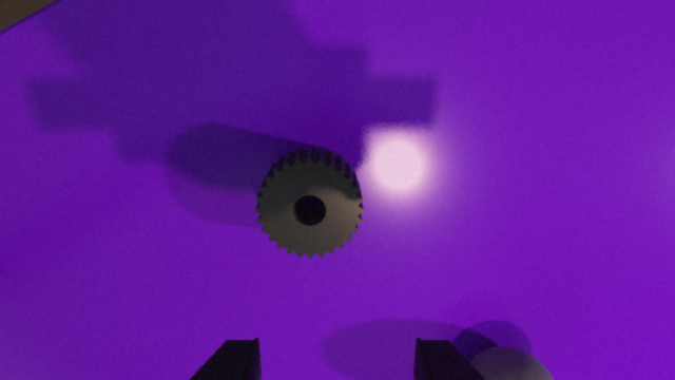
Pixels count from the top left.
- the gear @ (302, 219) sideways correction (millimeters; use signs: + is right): -15
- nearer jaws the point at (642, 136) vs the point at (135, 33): point at (135, 33)
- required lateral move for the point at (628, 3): right
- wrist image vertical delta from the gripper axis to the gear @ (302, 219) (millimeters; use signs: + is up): +3
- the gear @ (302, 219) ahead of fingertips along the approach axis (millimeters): 74
